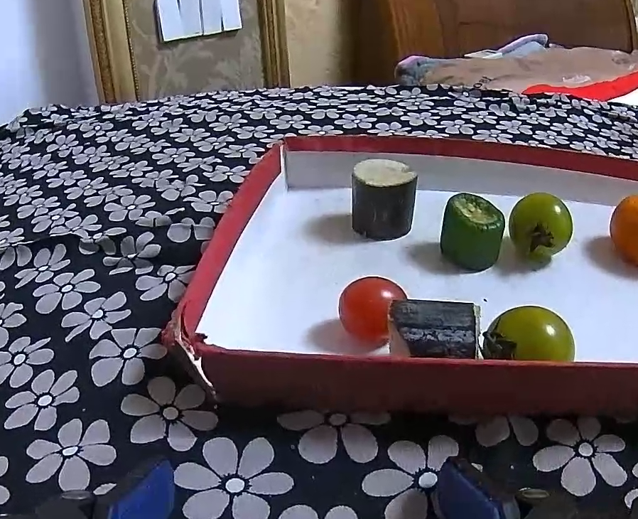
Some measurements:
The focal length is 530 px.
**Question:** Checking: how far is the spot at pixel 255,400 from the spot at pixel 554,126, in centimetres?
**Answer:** 44.7

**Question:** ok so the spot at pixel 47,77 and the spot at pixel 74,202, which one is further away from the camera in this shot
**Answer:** spot at pixel 47,77

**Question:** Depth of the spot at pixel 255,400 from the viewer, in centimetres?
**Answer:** 18.1

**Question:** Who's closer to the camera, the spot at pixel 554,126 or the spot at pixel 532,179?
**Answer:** spot at pixel 532,179

